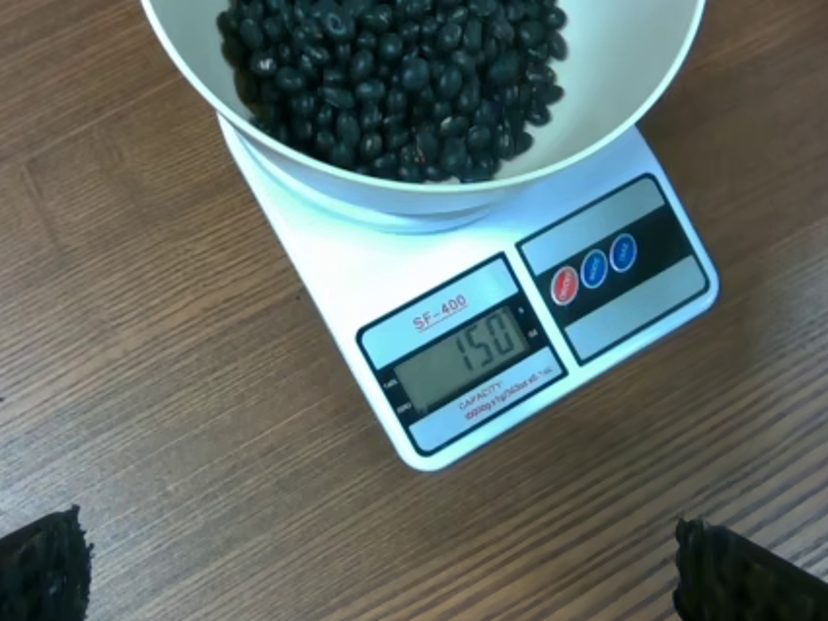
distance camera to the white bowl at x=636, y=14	0.211 metres
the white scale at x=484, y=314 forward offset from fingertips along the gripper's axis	0.154 metres
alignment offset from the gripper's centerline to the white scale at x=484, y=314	0.034 metres to the right, 0.032 metres down
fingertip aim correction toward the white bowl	0.080 metres to the right, 0.074 metres up
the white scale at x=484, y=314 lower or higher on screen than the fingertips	higher
